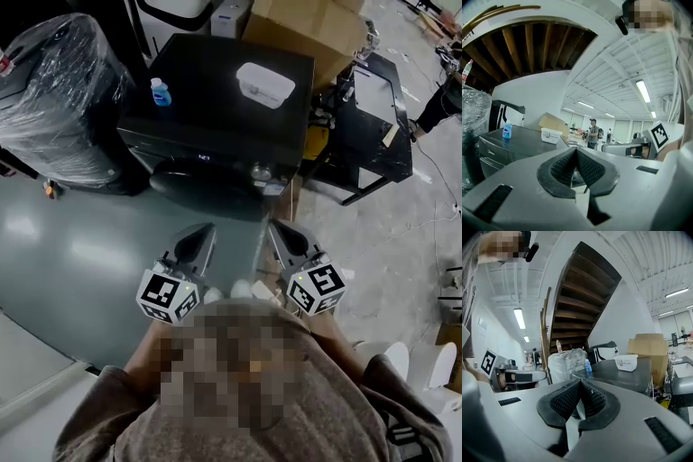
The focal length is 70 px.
**Question:** As seen in the photo, which lies farther from the camera: the washing machine @ 514,144 or the spot at pixel 543,123?
**Answer:** spot at pixel 543,123

**Question:** Say the depth of the spot at pixel 548,148. (in mm)
**Answer:** 388

**Question:** Let me check the distance from the washing machine @ 514,144 to the spot at pixel 543,123. (in mm)
**Answer:** 741

**Question:** The spot at pixel 630,72 is less than 800 mm from camera, true?
**Answer:** Nope

**Question:** Which one is more distant from the lens: the spot at pixel 597,95 or the spot at pixel 606,86?
**Answer:** spot at pixel 597,95

